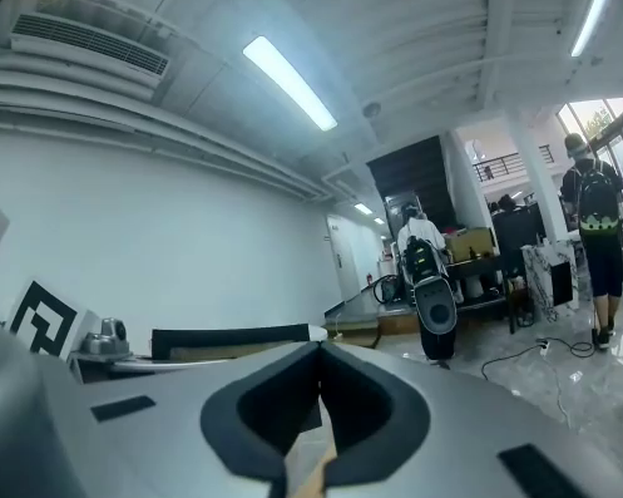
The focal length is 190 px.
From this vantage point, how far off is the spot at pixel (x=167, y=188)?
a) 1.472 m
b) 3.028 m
a)
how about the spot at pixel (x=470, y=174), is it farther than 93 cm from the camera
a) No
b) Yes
b)
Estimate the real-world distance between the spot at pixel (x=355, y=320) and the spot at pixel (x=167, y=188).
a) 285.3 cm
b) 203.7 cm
a)
